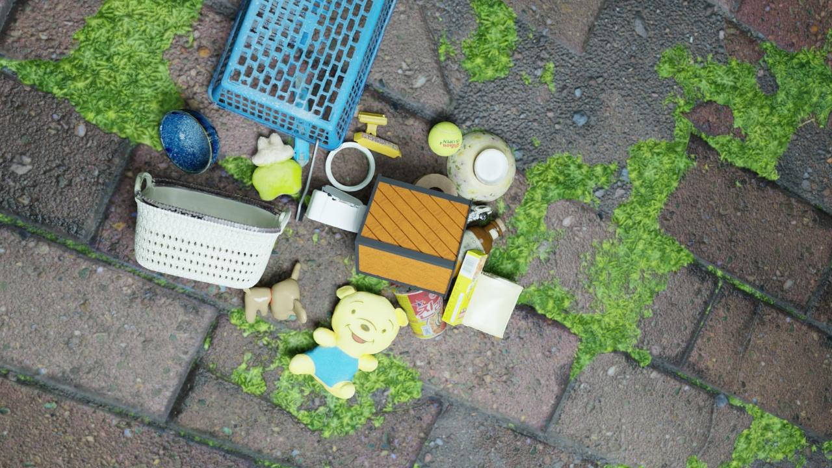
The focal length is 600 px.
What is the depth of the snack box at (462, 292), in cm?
114.2
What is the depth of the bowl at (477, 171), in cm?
117.6
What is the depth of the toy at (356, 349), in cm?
114.5
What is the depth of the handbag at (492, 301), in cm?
120.3
